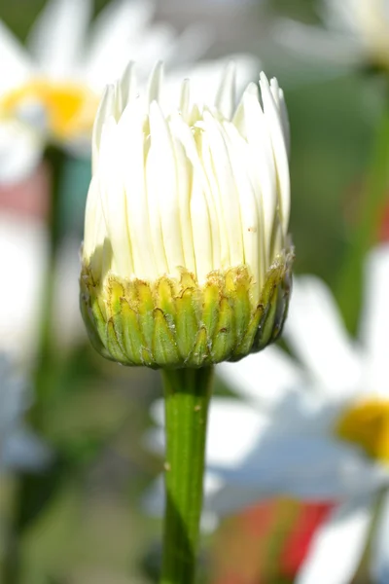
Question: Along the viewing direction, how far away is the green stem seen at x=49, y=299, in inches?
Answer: I'd say 9.3 in.

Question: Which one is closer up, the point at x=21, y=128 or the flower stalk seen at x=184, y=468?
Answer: It's the flower stalk seen at x=184, y=468.

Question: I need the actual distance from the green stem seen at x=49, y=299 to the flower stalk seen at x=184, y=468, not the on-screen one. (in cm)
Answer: roughly 9.0 cm

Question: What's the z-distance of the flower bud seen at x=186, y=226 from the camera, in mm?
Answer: Roughly 138 mm from the viewpoint.

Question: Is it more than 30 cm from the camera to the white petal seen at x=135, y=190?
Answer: No

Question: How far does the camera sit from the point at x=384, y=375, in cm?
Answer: 22.7 cm.

